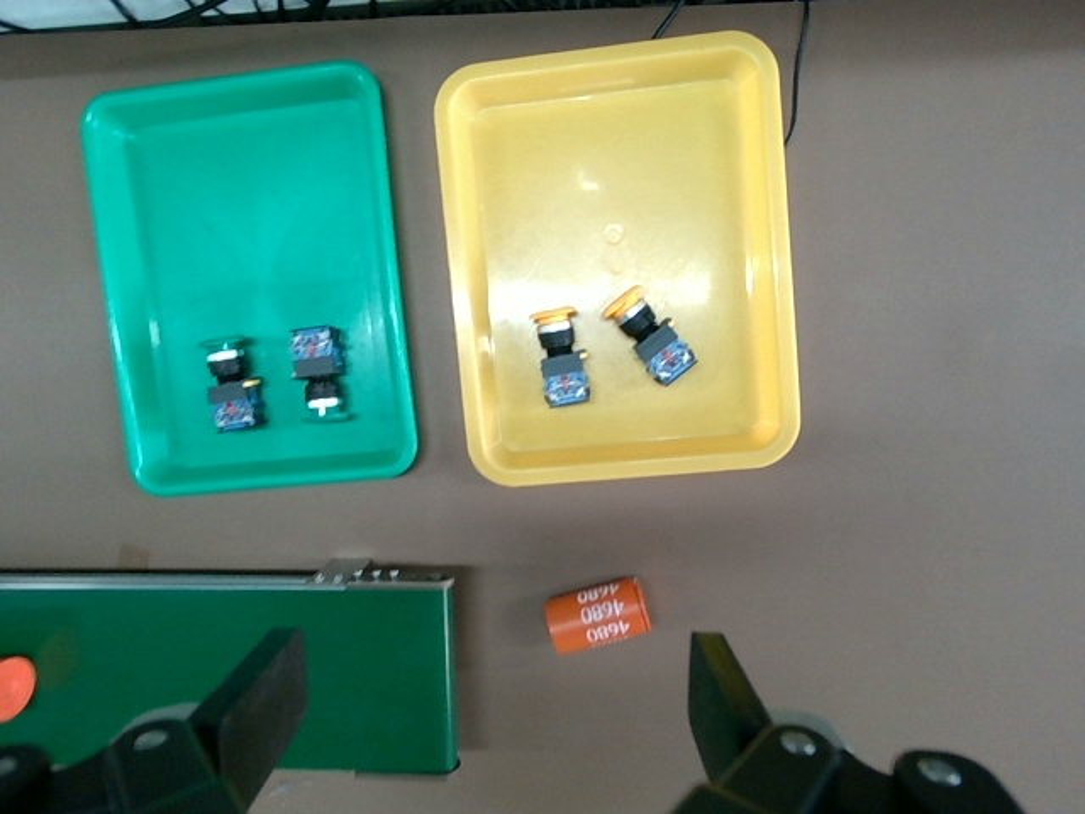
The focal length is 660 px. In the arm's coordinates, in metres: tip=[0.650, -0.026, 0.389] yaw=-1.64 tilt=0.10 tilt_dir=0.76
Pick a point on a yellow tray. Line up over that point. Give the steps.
Yellow tray: pixel (604, 170)
Spot straight below the gripper: (563, 459)
Error right in the picture ≈ 0.035 m
Error up in the picture ≈ 0.235 m
Picture right, in the arm's axes = (cos(yaw), sin(yaw)) = (cos(-1.64), sin(-1.64)) = (-0.069, -0.998)
Picture up, in the arm's axes = (-sin(yaw), cos(yaw)) = (0.998, -0.069)
Move = error right × picture right + error up × picture up = 0.035 × (-0.069, -0.998) + 0.235 × (0.998, -0.069) = (0.232, -0.051) m
New position = tip + move = (0.650, -0.026) + (0.232, -0.051) = (0.882, -0.077) m
Length of the move = √(0.232² + (-0.051)²) = 0.238 m
Lined up before the move (within 0.02 m)? 0.238 ≥ 0.02, so no
